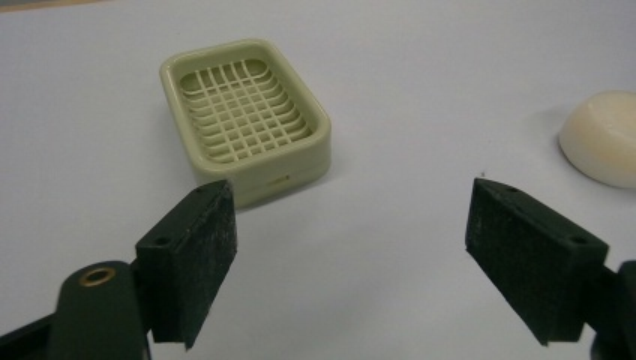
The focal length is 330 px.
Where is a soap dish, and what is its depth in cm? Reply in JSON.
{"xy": [245, 119], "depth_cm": 21.5}
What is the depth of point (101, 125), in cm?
23.0
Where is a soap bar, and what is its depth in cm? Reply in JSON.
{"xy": [605, 138], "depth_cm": 20.2}
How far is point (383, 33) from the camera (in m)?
0.320
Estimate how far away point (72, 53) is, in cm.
28.2
